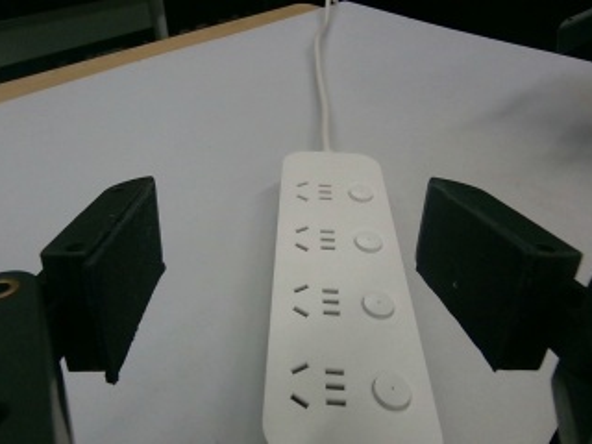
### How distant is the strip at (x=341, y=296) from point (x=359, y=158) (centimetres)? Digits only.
12.4

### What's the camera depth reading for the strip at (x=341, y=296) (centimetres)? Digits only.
19.9

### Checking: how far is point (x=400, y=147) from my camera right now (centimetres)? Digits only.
36.1

